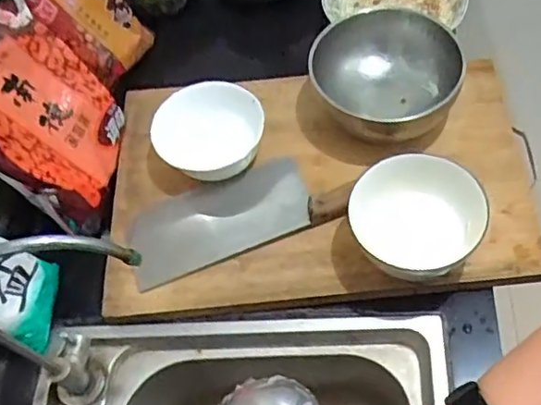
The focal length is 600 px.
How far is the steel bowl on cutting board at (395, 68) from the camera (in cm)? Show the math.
Edge pixels: (308, 76), (465, 76)
Real size ≈ 18.1 cm
Size in the image = 465 - 308 = 157 px
Depth = focal length × real size / size in the image = 600 × 18.1 / 157 = 69.2 cm
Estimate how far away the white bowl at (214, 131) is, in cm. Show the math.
Edge pixels: (149, 131), (263, 131)
Real size ≈ 12.9 cm
Size in the image = 263 - 149 = 114 px
Depth = focal length × real size / size in the image = 600 × 12.9 / 114 = 67.9 cm
